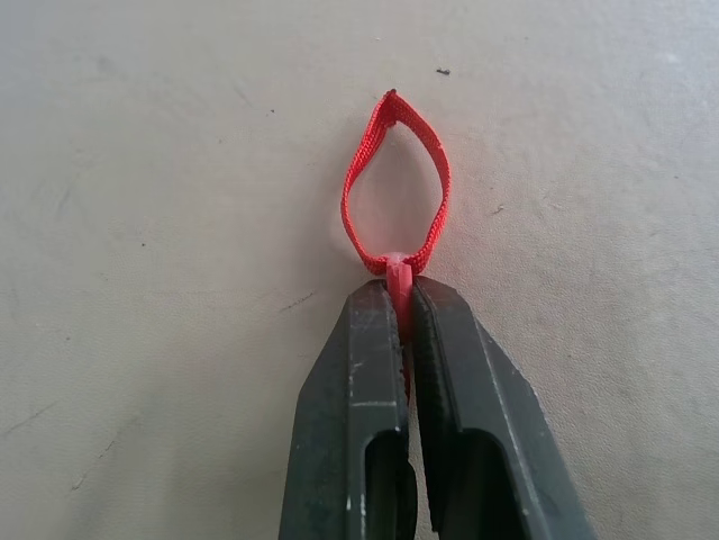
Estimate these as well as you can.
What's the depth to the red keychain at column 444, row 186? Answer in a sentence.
Along the camera's viewing axis, the red keychain at column 444, row 186 is 0.108 m out.
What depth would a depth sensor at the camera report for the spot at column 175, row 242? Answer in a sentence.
The camera sees the spot at column 175, row 242 at a depth of 0.112 m.
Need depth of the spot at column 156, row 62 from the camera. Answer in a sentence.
The distance between the lens and the spot at column 156, row 62 is 0.136 m.
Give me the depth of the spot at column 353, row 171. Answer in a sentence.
Relative to the camera, the spot at column 353, row 171 sits at a depth of 0.110 m.
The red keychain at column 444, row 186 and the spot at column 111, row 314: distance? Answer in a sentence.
distance from the red keychain at column 444, row 186 to the spot at column 111, row 314 is roughly 0.086 m
